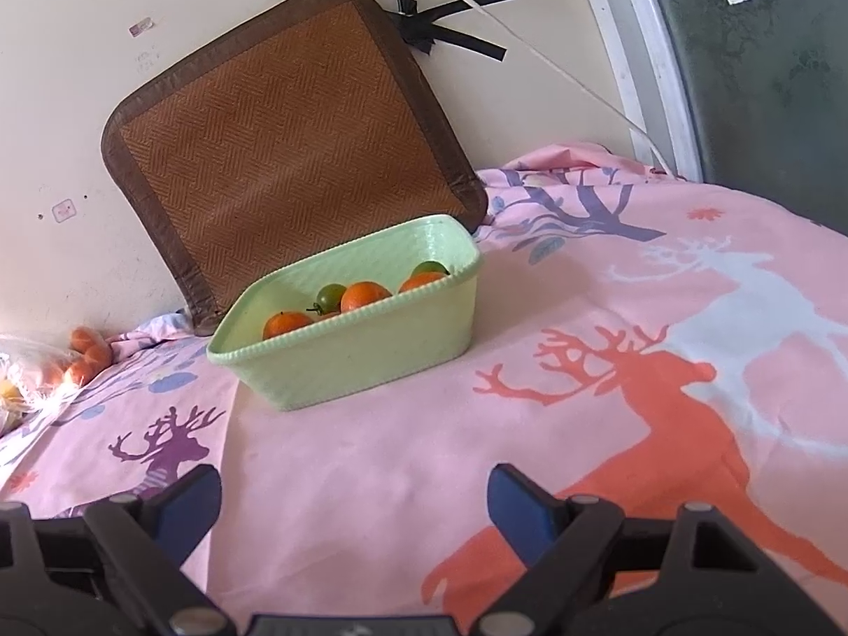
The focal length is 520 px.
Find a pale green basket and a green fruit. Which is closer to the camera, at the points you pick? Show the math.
Pale green basket: pixel (397, 337), depth ~ 27.3 cm
Green fruit: pixel (327, 296), depth ~ 39.7 cm
Depths: 27.3 < 39.7
Answer: pale green basket
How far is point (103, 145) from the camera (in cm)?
55.1
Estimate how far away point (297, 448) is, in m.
0.268
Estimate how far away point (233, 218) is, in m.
0.592
